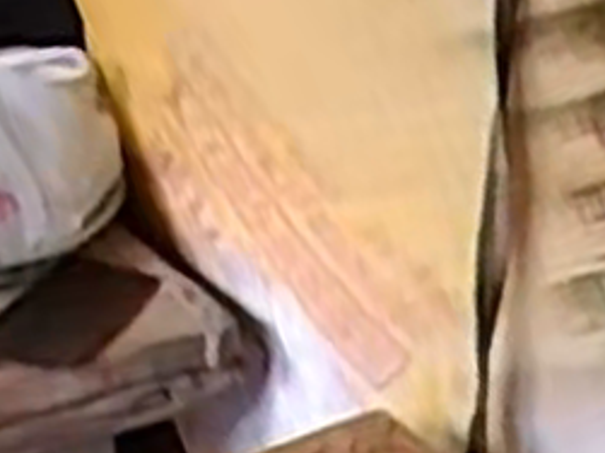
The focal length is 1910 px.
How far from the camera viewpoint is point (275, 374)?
1.567 m

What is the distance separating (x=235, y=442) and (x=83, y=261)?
8.08 inches

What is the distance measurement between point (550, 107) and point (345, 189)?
0.216 metres

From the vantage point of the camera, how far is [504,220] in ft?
4.852

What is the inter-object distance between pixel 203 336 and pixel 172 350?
0.027m

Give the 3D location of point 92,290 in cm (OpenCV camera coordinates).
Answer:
(-17.4, 5.3, 157.6)

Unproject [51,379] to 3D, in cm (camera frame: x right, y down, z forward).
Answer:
(-19.4, 11.8, 146.5)

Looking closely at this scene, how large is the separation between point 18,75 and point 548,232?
1.462 ft

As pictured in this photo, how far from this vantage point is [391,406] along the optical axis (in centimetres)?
157.4

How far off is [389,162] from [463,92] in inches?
4.16

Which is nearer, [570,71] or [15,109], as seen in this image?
[570,71]

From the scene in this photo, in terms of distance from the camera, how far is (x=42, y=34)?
1569mm

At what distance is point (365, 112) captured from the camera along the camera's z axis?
4.999ft

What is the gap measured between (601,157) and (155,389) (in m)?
0.398

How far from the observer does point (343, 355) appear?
155.5 cm

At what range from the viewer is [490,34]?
141.4cm

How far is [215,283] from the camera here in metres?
1.626

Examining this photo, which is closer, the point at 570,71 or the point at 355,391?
the point at 570,71

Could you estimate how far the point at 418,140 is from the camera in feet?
4.943

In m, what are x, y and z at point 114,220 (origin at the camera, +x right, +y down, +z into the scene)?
(-0.164, -0.005, 1.664)
